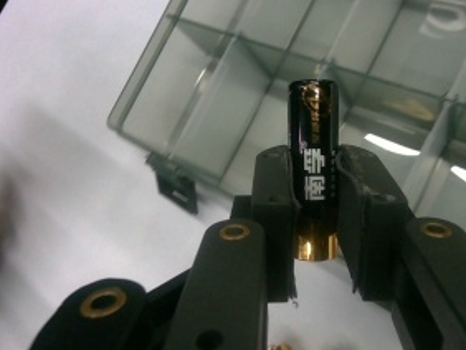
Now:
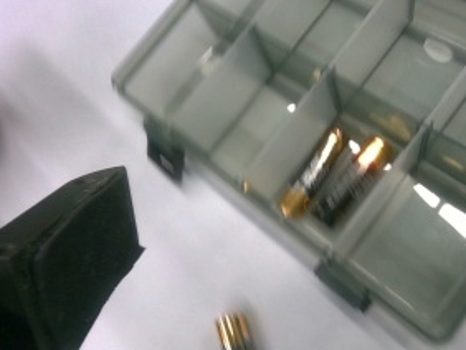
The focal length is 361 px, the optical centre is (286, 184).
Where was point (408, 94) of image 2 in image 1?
[422, 71]
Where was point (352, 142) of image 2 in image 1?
[371, 135]
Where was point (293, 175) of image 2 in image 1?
hidden
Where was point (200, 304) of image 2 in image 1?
hidden
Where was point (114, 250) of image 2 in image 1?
on the gripper
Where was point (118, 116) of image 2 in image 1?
[124, 157]
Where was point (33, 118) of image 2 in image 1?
[45, 175]
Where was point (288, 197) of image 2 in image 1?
hidden
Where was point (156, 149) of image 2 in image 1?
[166, 184]
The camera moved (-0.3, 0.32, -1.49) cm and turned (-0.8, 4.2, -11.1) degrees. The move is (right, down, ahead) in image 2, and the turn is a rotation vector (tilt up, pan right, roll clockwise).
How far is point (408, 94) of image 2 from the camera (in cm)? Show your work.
Same point in image 1: (422, 71)
Lens distortion: small
Corrected for the turn = (422, 71) rotated by (0.8, -4.2, 11.1) degrees = (412, 94)
Disparity in x = 412 − 408 = 4 px, too small to triangulate
Depth by eye ≈ 18.5 cm
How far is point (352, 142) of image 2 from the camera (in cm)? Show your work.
Same point in image 1: (371, 135)
Lens distortion: small
Corrected for the turn = (371, 135) rotated by (0.8, -4.2, 11.1) degrees = (352, 145)
Disparity in y = 145 − 142 = 3 px, too small to triangulate
Depth by eye ≈ 18.3 cm
